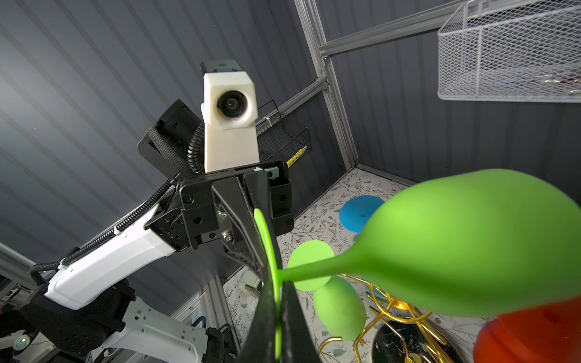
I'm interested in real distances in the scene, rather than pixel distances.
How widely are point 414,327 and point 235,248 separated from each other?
469 millimetres

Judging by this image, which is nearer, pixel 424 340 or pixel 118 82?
pixel 424 340

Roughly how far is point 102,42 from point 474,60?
736 millimetres

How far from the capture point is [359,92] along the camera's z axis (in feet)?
2.300

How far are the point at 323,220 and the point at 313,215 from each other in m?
0.054

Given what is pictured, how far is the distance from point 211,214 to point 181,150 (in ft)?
0.276

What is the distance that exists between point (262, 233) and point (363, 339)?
504 millimetres

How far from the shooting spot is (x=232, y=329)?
1.999 ft

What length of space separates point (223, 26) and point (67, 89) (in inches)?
15.92

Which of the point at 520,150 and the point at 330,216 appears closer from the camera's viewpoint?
the point at 520,150

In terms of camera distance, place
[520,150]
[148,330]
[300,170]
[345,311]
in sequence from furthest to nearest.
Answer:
[300,170] > [520,150] > [148,330] > [345,311]

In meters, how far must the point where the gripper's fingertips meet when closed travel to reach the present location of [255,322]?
0.026

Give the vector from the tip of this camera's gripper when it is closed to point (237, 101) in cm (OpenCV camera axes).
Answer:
(-3.1, -10.3, 5.8)

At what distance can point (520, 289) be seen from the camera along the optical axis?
0.095m

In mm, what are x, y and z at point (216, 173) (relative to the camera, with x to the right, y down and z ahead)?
(-57, -3, 183)

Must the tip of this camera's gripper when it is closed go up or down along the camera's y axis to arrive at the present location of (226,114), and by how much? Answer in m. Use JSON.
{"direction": "up", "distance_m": 0.095}

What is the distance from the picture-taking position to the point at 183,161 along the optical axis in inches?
8.81

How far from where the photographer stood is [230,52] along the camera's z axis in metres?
0.599

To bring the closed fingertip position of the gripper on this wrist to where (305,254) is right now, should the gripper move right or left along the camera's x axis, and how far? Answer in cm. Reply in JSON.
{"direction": "right", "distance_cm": 4.1}

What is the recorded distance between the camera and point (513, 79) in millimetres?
301

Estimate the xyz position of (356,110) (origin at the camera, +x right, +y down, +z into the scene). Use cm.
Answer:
(28.7, -23.5, 76.4)

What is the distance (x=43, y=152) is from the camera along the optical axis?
1.561 ft

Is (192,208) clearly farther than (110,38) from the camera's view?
No

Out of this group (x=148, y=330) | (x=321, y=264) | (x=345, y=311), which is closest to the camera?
(x=321, y=264)

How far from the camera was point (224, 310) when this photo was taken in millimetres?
668

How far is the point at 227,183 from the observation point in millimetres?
160

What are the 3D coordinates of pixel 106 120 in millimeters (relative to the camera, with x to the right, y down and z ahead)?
(-436, -133, 512)
